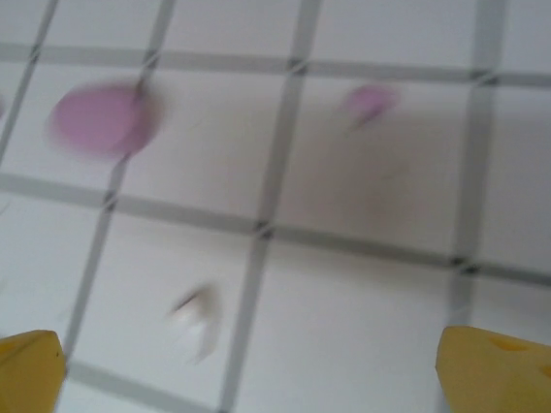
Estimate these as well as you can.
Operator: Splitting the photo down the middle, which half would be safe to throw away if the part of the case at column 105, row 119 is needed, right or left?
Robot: Right
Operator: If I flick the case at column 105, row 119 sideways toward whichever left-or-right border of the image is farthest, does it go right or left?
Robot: Right
